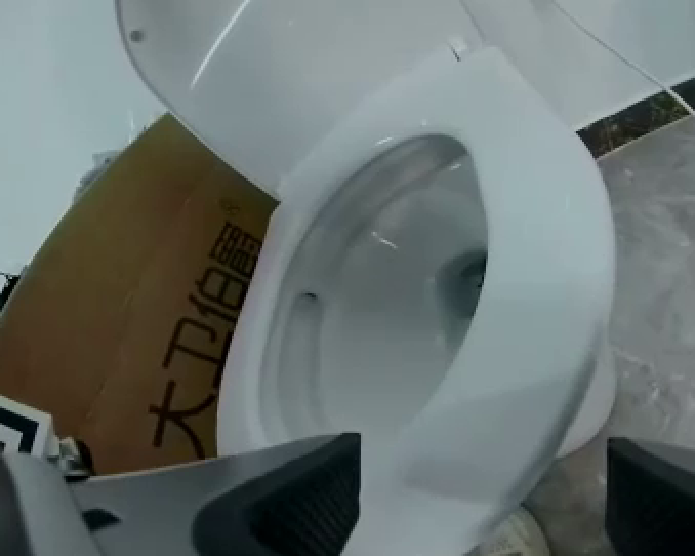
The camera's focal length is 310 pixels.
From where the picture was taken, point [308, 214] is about 36.6 cm away.
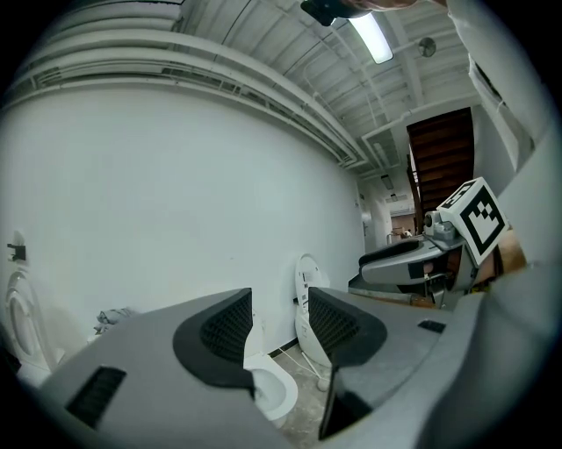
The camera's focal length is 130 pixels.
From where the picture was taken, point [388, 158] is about 215.5 cm away.
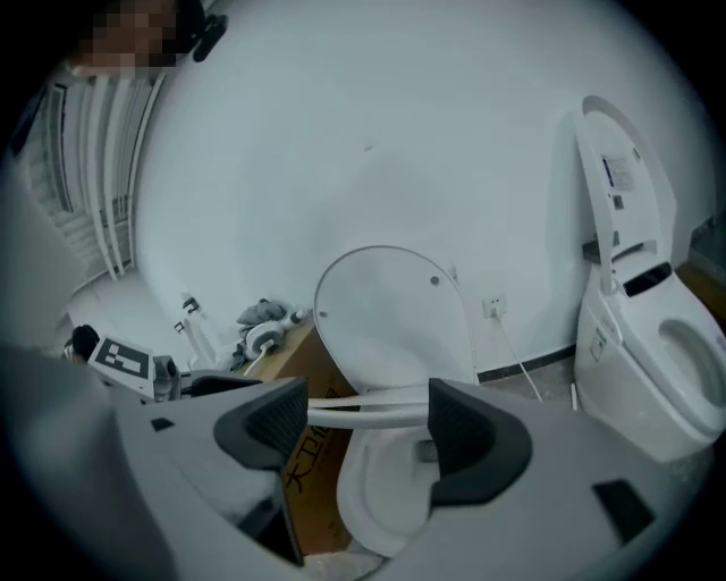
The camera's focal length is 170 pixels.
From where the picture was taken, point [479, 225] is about 42.2 cm away.
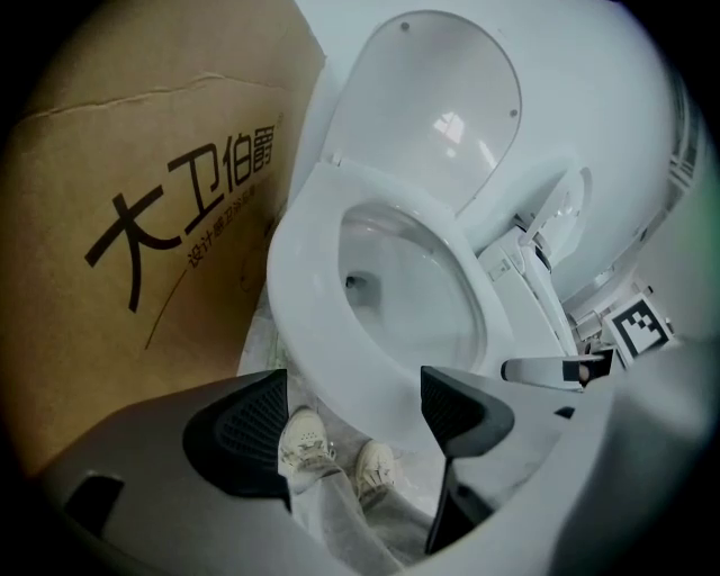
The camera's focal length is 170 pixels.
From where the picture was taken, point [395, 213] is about 31.5 cm away.
